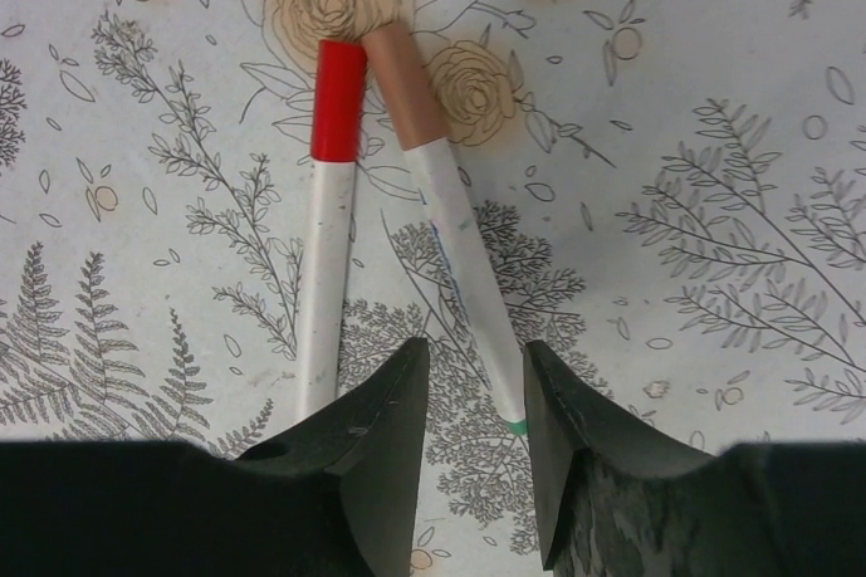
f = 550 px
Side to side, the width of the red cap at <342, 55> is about 1.2 centimeters.
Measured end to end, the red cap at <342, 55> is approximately 3.0 centimeters.
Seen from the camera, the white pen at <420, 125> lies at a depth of 14.2 centimeters.
